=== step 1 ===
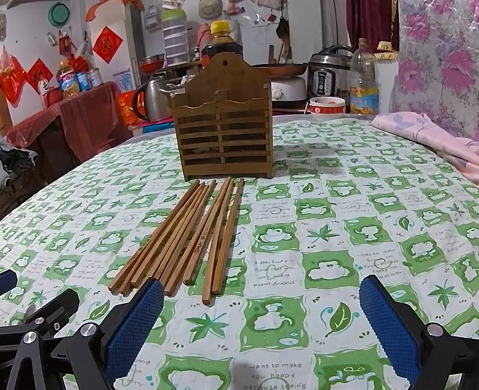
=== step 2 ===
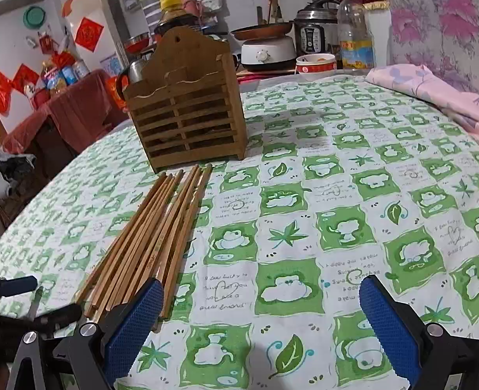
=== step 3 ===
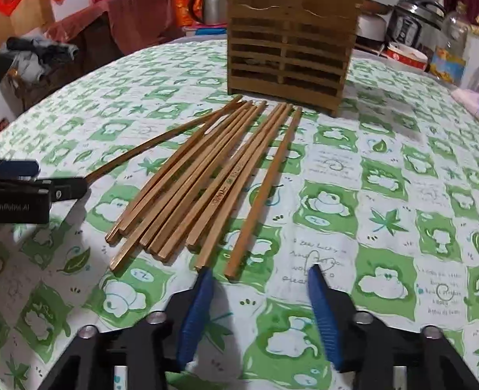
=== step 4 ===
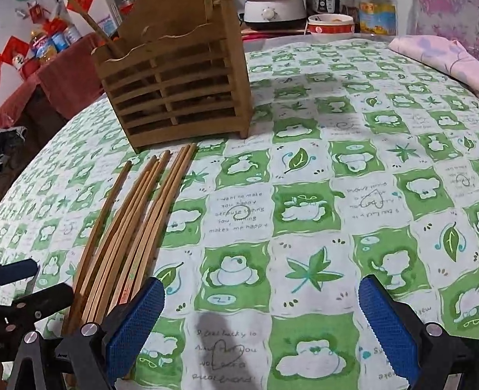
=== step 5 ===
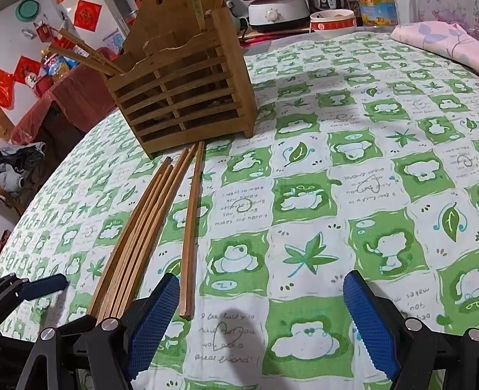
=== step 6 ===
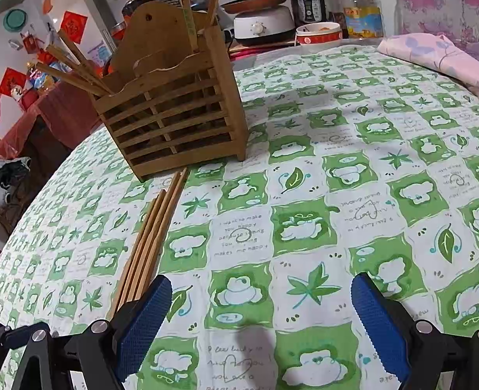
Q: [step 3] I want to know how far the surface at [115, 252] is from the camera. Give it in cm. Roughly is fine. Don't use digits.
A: thirteen centimetres
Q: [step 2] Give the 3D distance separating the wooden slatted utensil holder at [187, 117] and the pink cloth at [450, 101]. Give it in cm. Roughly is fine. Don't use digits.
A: forty-three centimetres
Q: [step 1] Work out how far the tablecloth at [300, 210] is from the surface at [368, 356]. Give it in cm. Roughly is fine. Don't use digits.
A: seventeen centimetres
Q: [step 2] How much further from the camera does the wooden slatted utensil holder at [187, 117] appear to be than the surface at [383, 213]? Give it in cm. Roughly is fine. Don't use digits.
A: twelve centimetres
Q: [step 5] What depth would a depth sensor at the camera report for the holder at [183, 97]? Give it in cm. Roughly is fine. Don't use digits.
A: twenty-three centimetres
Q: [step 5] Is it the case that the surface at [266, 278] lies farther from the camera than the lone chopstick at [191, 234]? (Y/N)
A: N
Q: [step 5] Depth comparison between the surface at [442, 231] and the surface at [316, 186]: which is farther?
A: the surface at [316, 186]
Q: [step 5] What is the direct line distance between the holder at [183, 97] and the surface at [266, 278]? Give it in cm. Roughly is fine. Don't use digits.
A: twenty centimetres
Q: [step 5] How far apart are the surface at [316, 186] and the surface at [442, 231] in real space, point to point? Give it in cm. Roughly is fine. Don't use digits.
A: nine centimetres
